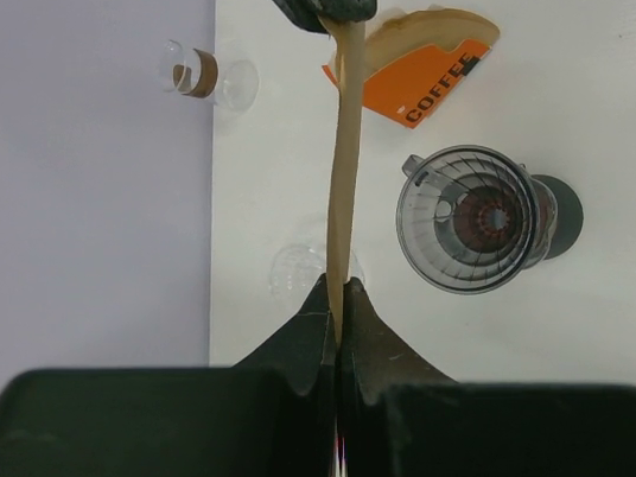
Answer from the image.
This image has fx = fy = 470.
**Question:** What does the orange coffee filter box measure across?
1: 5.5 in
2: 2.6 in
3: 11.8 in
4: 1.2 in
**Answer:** 1

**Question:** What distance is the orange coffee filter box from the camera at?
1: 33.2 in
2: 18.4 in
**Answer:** 2

